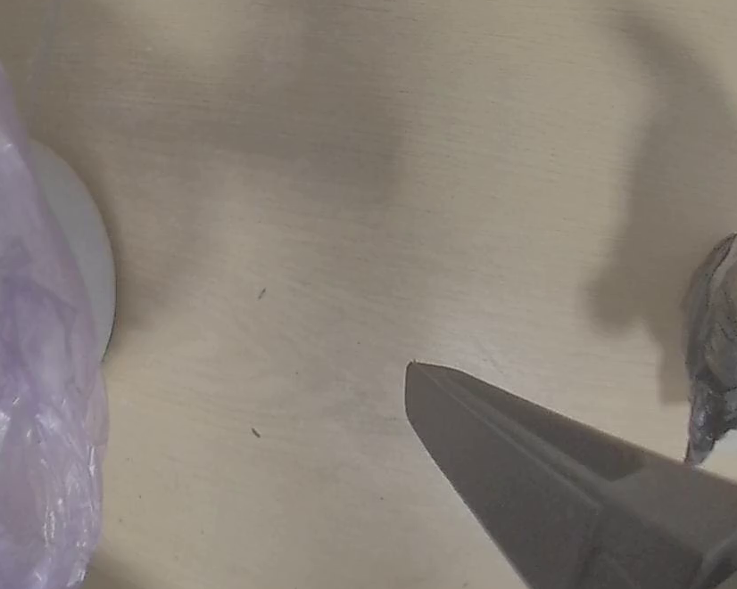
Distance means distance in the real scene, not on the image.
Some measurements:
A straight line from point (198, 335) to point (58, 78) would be 0.18 metres long.
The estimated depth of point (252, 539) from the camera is 0.25 metres.
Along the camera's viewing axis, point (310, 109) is 0.21 metres out.
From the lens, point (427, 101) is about 0.21 metres away.
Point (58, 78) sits 0.21 metres from the camera.
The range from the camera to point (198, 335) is 0.23 metres.
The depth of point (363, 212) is 0.22 metres.
